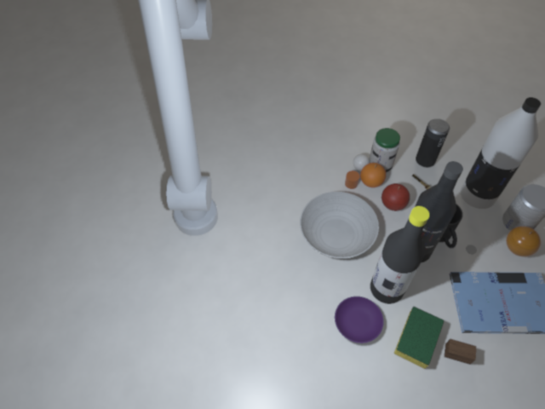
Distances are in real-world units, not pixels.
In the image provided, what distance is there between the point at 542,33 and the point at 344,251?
1090 mm

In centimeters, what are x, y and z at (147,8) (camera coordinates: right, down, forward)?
(-20.3, -31.9, 75.4)

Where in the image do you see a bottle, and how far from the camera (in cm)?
[399,259], 85.7 cm

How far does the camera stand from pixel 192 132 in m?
0.939

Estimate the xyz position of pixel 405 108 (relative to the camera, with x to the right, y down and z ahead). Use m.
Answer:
(0.387, -0.278, 1.348)

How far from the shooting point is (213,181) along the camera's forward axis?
3.968 ft

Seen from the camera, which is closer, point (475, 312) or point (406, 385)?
point (406, 385)

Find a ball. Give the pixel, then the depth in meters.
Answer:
(360, 161), 1.189 meters

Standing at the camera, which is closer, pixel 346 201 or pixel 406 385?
pixel 406 385

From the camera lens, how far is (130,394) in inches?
36.05

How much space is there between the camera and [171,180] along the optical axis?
1.032 meters

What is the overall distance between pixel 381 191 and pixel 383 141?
0.132 metres

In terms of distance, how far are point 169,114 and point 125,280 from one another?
1.334 ft

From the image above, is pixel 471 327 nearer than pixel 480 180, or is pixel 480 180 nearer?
pixel 471 327

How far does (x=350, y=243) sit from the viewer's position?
1094mm

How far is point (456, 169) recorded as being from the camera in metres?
0.836

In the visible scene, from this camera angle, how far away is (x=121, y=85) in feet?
4.679

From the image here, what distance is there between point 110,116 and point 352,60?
2.511 feet

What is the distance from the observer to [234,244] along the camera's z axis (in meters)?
1.102
